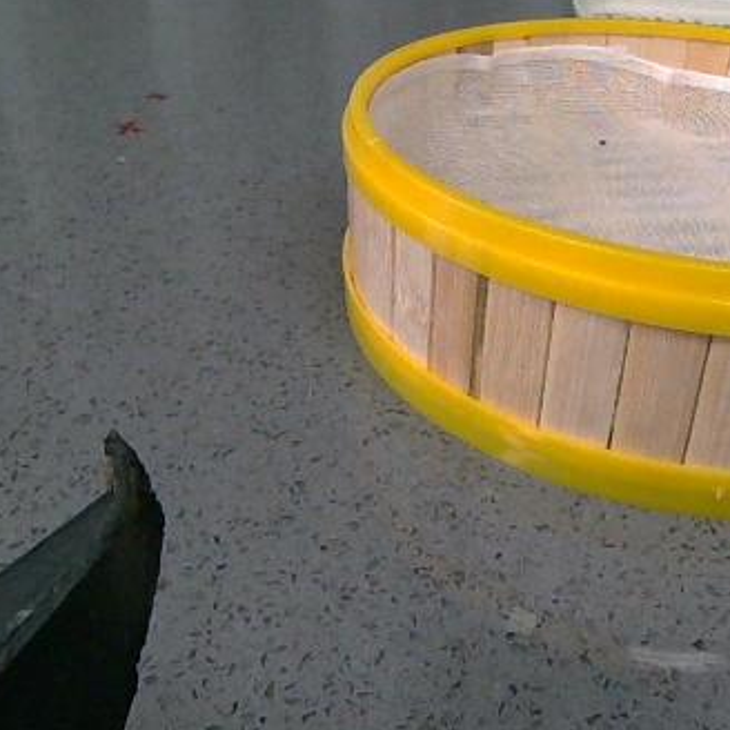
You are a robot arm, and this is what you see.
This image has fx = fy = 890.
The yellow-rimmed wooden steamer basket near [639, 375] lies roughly 9.9 centimeters from the fingertips.
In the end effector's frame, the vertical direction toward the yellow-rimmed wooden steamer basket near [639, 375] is down.
